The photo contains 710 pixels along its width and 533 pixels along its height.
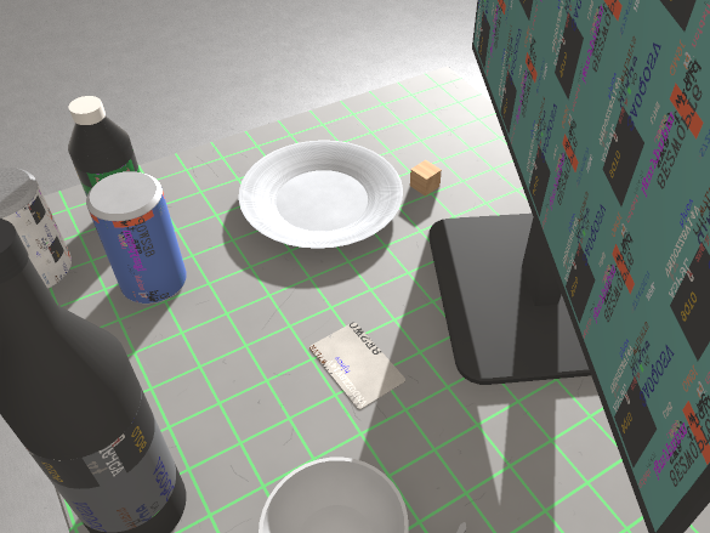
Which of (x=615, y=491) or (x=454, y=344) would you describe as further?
(x=454, y=344)

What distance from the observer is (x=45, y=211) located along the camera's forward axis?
68.8 cm

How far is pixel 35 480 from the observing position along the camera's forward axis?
5.014 feet

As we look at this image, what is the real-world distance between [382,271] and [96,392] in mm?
378

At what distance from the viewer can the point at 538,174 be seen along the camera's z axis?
0.617 metres

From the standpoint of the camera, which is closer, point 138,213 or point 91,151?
point 138,213

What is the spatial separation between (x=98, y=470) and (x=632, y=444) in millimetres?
348

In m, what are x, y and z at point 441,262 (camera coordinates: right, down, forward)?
(0.092, -0.004, 0.731)

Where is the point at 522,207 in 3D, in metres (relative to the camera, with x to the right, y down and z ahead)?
(0.197, -0.070, 0.803)

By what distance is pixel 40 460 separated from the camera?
1.446ft

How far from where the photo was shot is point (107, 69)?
2.632 meters

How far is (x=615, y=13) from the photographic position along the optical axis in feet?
1.433

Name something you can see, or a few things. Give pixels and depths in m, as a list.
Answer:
- block [425,177]: 0.801 m
- card [357,364]: 0.655 m
- can [18,208]: 0.653 m

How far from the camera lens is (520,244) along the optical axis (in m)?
0.747

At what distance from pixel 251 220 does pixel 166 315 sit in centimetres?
13.9

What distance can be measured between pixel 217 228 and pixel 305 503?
1.132ft

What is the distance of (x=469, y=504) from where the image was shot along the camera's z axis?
55.9 cm
